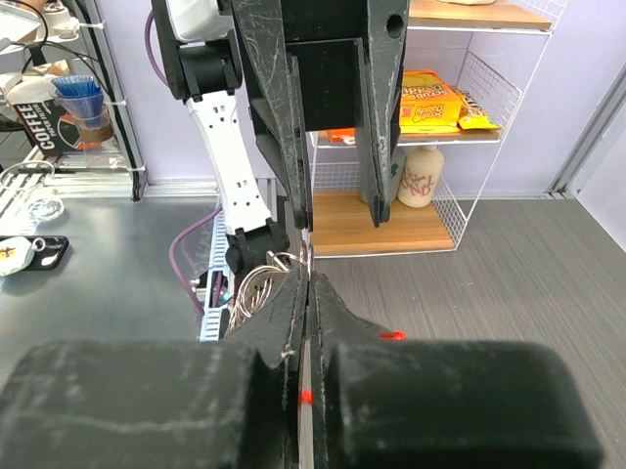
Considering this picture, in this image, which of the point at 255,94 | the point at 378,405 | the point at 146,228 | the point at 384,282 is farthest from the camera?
the point at 146,228

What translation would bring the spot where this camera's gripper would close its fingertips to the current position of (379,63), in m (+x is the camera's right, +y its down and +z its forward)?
(0.030, -0.089, 0.010)

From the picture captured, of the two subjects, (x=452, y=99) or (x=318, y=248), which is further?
(x=318, y=248)

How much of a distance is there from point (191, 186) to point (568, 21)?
2.632 feet

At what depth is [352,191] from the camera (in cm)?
85.5

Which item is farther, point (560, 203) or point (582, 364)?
point (560, 203)

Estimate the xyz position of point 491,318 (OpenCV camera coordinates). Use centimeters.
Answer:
(30.1, 14.3, 64.9)

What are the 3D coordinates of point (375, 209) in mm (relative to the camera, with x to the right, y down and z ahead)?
(25, -10, 160)

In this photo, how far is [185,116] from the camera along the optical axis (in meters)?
0.750

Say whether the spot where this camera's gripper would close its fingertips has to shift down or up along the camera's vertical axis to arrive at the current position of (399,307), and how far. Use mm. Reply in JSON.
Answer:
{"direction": "down", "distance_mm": 107}

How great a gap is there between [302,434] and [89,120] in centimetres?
74.6

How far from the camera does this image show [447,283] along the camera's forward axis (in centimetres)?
69.8

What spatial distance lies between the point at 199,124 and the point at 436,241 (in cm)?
49.1

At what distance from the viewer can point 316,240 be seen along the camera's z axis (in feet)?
2.426

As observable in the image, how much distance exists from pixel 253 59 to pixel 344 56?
0.163 ft

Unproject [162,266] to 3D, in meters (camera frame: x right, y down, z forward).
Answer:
(-0.271, 0.057, 0.683)

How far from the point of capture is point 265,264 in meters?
0.561

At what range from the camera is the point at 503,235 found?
80.1cm

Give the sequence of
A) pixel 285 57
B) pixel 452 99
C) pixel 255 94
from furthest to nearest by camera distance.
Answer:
pixel 452 99 → pixel 255 94 → pixel 285 57

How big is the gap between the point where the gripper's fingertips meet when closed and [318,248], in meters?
0.576

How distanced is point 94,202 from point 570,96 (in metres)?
1.026

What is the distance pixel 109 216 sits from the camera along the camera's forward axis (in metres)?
0.767

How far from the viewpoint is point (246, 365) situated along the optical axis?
0.041m

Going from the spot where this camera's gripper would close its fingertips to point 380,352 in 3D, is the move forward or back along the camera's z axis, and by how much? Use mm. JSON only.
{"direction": "back", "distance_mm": 115}

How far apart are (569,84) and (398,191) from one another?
16.19 inches

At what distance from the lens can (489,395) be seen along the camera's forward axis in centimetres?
3.2

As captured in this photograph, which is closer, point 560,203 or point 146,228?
point 146,228
